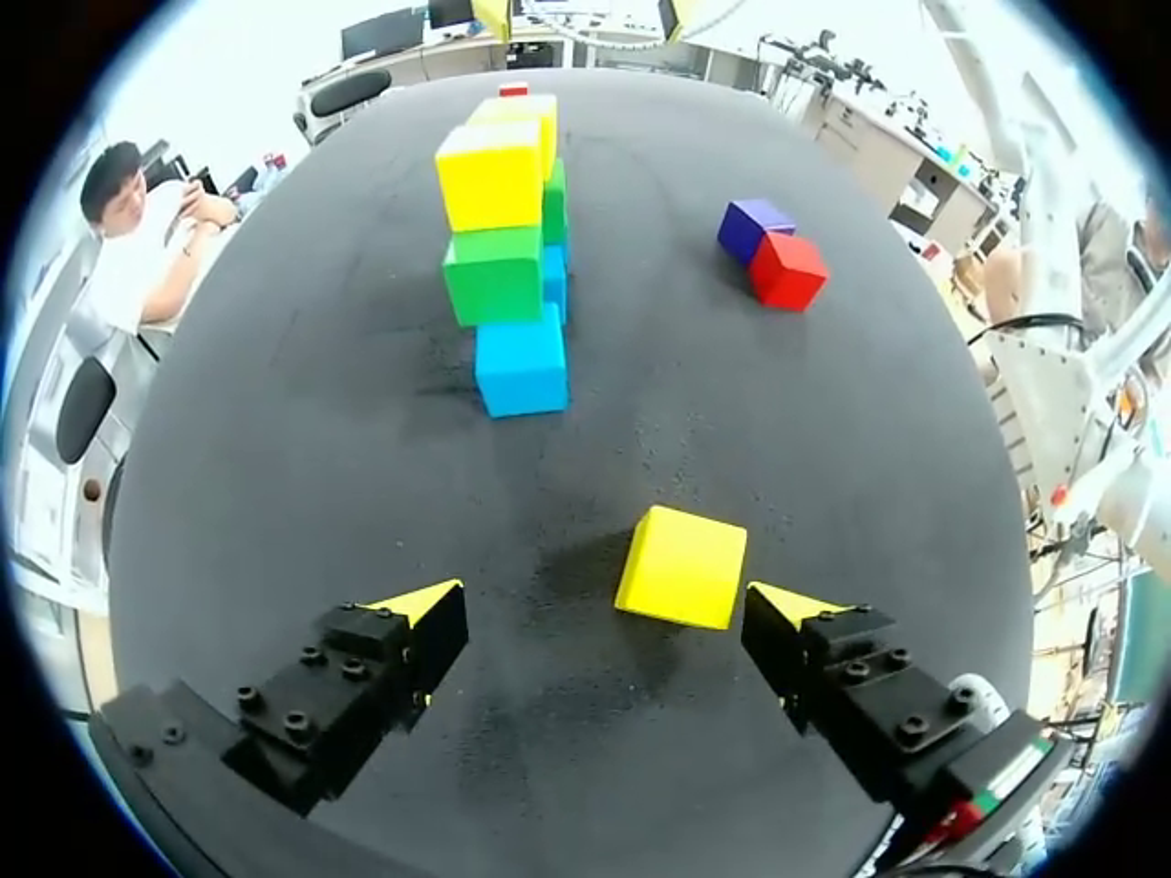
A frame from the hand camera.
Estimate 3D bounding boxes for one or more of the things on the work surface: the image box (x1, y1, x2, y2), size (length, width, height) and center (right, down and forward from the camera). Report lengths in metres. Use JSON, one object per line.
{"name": "blue cube", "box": [476, 304, 569, 419], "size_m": [0.030, 0.029, 0.031], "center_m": [-0.023, -0.026, 0.141]}

